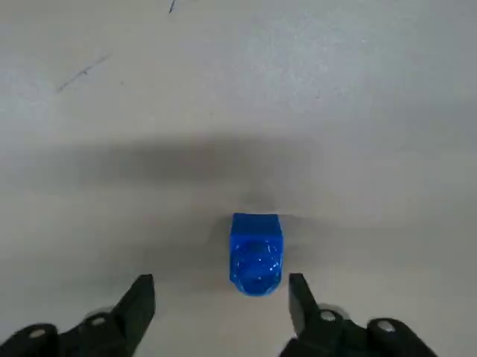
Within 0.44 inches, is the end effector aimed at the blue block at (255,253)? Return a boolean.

false

